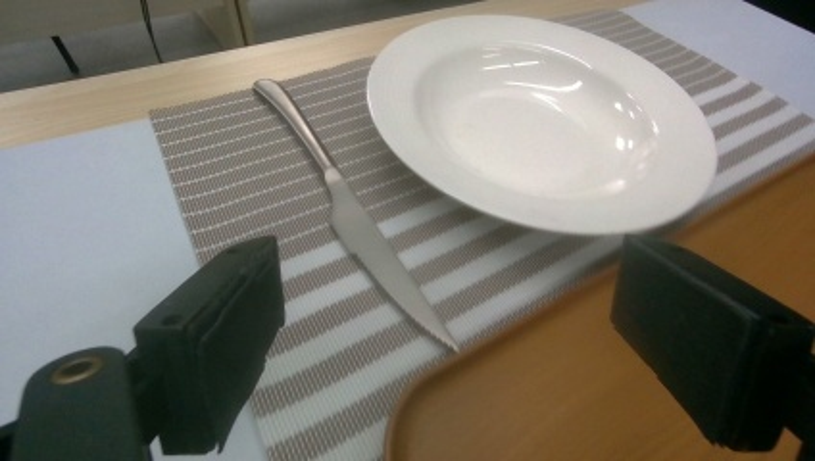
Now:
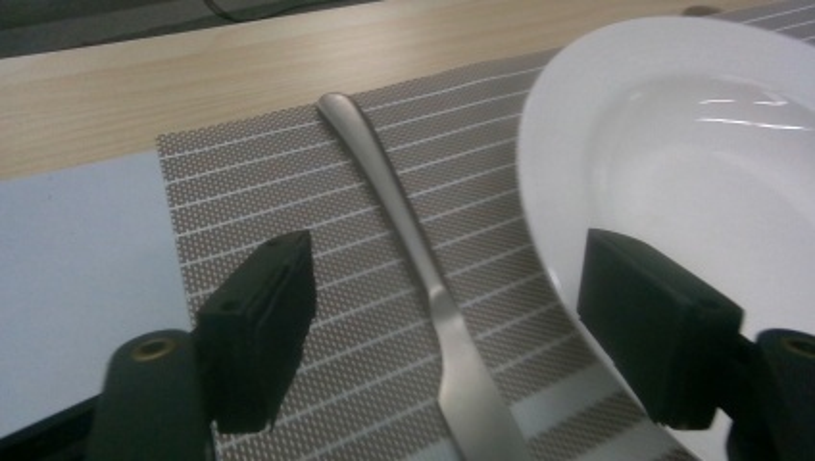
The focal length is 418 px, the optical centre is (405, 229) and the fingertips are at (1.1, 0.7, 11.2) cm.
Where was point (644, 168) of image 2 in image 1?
[463, 103]
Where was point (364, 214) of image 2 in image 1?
[285, 140]
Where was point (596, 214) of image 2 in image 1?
[427, 126]
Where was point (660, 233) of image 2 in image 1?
[474, 132]
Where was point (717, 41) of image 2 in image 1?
[493, 26]
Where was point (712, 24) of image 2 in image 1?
[488, 17]
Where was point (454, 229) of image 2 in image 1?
[343, 144]
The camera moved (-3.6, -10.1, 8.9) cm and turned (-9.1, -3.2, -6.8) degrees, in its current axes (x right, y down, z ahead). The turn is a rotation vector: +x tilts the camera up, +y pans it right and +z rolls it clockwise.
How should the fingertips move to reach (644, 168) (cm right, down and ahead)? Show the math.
Same point in image 1: (463, 103)
Lens distortion: small
Without the rotation = (463, 103) rotated by (9.1, 3.2, 6.8) degrees = (511, 35)
Disparity in x = 511 - 644 = -133 px
Pixels from centre = 511 - 405 = 106 px
Depth = (focal length * move right - pixels from centre * move ahead) / disparity = (418 * (-3.6) - 106 * 8.9) / (-133) = (-1504.8 - 943.4) / (-133) = -2448.2 / (-133) = 18.4 cm
Right of the camera = (x - centre x) * depth / focal length = (644 - 405) * 18.4 / 418 = 10.5 cm
Down from the camera = (y - centre y) * depth / focal length = (168 - 229) * 18.4 / 418 = -2.7 cm
Offset = (right, down, depth) - fingertips = (10.5, -2.7, 18.4) - (1.1, 0.7, 11.2) = (9.4, -3.4, 7.2) cm
Is that point where the fingertips would close? no
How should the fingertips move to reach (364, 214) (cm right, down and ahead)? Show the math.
Same point in image 1: (285, 140)
Lens distortion: small
Without the rotation = (285, 140) rotated by (9.1, 3.2, 6.8) degrees = (320, 56)
Disparity in y = 56 - 214 = -158 px
Pixels from centre = 56 - 229 = -173 px
Depth = (focal length * move down - pixels from centre * move ahead) / disparity = (418 * (-10.1) - (-173) * 8.9) / (-158) = (-4221.8 - (-1539.7)) / (-158) = -2682.1 / (-158) = 17.0 cm
Right of the camera = (x - centre x) * depth / focal length = (364 - 405) * 17.0 / 418 = -1.7 cm
Down from the camera = (y - centre y) * depth / focal length = (214 - 229) * 17.0 / 418 = -0.6 cm
Offset = (right, down, depth) - fingertips = (-1.7, -0.6, 17.0) - (1.1, 0.7, 11.2) = (-2.8, -1.3, 5.8) cm
Is that point where the fingertips would close? no
